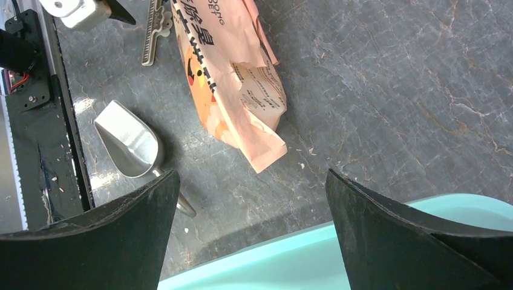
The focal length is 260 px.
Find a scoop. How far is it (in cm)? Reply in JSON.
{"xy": [132, 143], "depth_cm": 43.4}
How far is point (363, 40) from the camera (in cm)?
38.0
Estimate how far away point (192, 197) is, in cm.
40.7
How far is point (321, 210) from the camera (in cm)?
36.6
